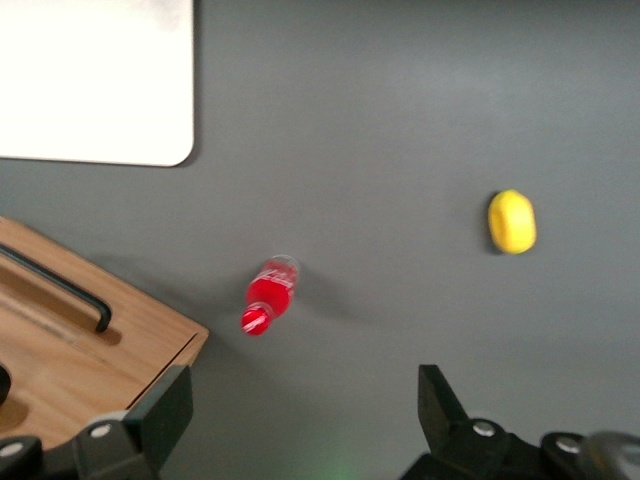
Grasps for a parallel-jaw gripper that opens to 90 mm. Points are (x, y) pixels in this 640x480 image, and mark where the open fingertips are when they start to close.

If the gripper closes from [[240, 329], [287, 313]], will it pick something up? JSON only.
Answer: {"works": true}

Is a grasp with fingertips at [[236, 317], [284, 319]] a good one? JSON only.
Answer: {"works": true}

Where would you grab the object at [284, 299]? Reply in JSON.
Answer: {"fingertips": [[227, 310], [292, 317]]}

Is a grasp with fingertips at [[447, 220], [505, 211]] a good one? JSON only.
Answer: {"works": false, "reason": "finger_hits_object"}

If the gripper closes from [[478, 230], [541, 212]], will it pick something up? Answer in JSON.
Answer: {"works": true}

